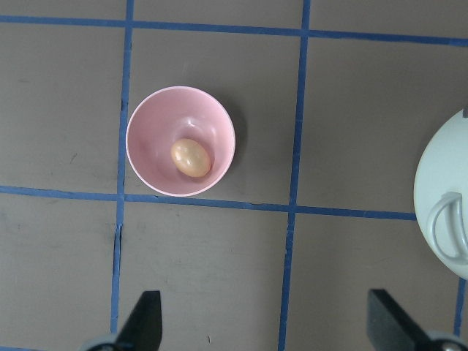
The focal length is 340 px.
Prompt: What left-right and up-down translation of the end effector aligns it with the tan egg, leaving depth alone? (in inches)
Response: 2.7 inches left / 2.0 inches up.

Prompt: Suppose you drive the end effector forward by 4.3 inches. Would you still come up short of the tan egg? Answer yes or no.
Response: Yes.

